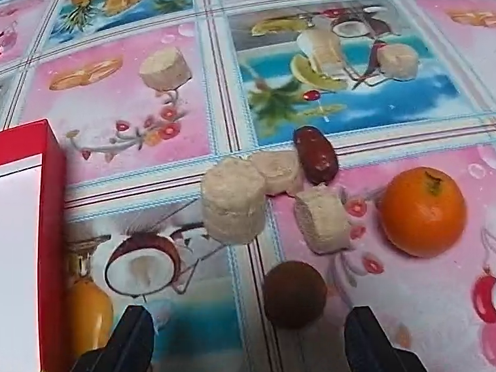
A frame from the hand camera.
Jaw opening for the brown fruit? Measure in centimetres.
About 2.2 cm.

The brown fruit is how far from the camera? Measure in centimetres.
About 13.2 cm.

